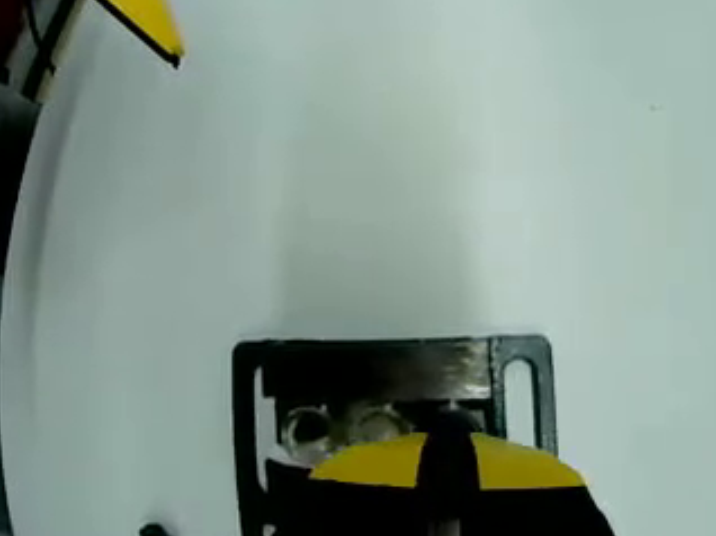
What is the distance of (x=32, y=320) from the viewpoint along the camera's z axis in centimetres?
23.9

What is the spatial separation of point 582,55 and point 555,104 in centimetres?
3.8

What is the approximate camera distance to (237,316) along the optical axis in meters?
0.22

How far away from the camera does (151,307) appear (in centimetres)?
22.6

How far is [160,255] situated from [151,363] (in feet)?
0.18

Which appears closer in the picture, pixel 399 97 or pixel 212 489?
pixel 212 489

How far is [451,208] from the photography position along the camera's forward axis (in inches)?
8.26

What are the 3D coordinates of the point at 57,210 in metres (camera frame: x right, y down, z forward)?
(-0.187, -0.028, 0.251)

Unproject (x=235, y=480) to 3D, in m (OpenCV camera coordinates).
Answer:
(-0.059, 0.098, 0.201)

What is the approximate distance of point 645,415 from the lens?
0.18 metres

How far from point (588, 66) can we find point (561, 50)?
17 mm

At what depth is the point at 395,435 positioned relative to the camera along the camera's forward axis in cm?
14.7

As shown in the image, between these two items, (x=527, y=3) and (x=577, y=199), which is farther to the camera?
(x=527, y=3)

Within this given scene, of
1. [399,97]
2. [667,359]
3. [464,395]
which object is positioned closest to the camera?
[464,395]

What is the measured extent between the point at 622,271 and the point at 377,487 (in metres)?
0.16

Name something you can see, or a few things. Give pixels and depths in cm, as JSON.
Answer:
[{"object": "vise", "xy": [278, 402], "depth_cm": 16.1}]

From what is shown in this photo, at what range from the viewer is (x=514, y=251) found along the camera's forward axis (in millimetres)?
201

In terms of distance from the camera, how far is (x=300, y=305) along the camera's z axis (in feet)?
0.70
